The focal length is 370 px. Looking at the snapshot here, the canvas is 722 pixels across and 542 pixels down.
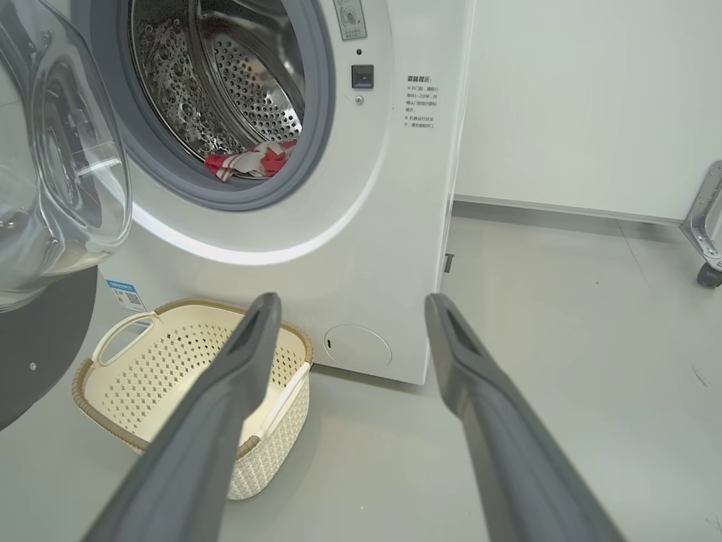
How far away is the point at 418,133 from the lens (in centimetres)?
38.3

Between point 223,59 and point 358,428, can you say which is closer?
point 358,428

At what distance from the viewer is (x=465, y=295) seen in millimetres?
845

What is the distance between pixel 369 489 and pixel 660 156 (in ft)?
3.211

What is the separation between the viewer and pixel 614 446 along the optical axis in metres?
0.540

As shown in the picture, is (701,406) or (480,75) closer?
(701,406)

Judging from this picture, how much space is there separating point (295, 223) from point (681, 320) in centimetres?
80.7

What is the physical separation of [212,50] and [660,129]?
1005 mm

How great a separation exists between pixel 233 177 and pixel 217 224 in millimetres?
83

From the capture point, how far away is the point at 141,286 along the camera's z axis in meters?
0.630

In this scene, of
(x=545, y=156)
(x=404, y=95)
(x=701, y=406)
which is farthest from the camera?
(x=545, y=156)

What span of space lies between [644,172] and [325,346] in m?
0.882

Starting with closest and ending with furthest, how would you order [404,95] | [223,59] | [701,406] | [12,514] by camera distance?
[404,95], [12,514], [701,406], [223,59]

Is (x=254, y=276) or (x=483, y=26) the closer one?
(x=254, y=276)

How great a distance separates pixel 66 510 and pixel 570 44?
1247mm

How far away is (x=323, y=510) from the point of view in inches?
18.29

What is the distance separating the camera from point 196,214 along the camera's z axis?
0.530 meters

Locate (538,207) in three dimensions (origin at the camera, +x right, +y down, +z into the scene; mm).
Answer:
(479, -172, 1040)

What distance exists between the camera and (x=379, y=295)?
0.512 m

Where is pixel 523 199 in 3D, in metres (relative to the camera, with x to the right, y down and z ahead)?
(0.435, -0.193, 1.028)

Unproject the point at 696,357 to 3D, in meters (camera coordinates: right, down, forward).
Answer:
(0.617, 0.160, 0.679)

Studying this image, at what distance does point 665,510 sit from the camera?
18.13 inches

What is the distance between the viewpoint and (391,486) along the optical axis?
0.492 meters
